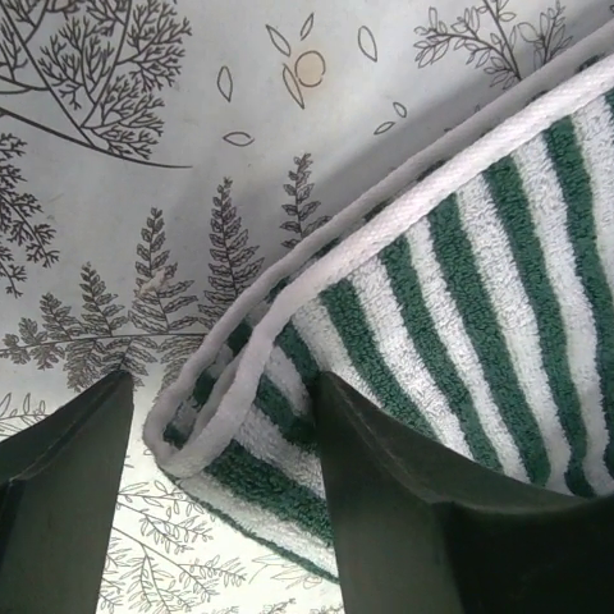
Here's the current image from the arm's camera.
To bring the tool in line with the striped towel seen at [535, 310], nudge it right.
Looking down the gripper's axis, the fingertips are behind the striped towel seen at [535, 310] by 0.7 in.
